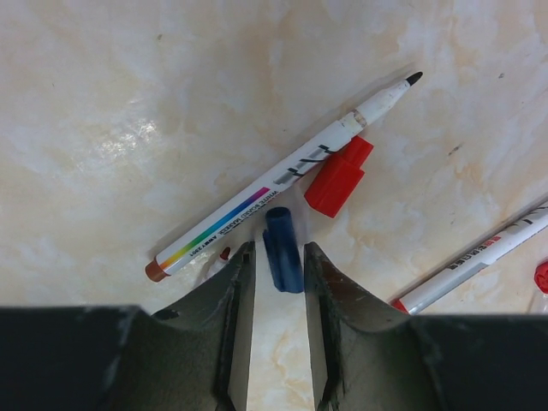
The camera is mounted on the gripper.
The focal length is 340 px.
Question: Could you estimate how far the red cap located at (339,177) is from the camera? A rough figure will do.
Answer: about 0.13m

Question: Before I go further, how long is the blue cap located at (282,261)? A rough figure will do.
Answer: about 0.04m

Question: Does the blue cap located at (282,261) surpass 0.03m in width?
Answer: no

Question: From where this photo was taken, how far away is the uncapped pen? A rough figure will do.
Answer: about 0.13m

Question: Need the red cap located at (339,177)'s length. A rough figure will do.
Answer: about 0.03m

